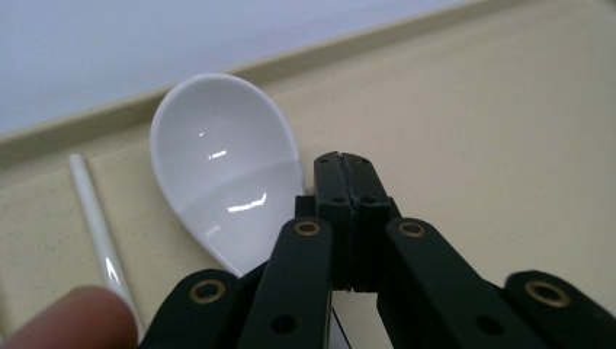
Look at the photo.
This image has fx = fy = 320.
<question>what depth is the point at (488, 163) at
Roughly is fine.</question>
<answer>14 cm</answer>
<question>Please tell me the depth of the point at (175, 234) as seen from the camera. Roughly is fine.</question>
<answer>10 cm</answer>
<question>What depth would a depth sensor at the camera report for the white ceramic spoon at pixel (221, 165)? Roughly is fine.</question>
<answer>10 cm</answer>
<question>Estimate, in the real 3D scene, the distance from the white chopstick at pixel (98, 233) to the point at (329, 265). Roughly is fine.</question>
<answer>7 cm</answer>
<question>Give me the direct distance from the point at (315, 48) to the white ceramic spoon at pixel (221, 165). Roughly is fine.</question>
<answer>6 cm</answer>
